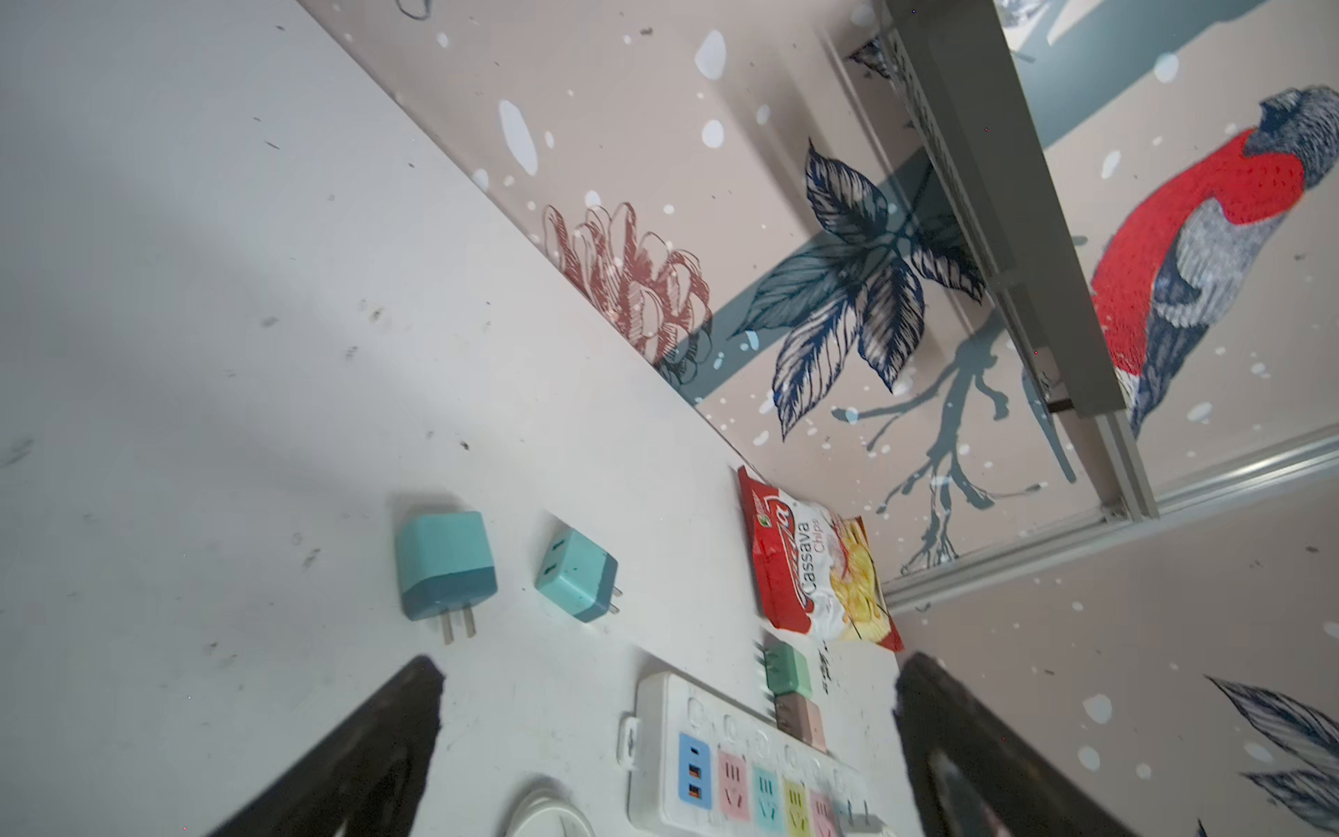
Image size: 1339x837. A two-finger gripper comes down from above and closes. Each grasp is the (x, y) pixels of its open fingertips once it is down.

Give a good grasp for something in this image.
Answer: [[358, 617], [503, 552]]

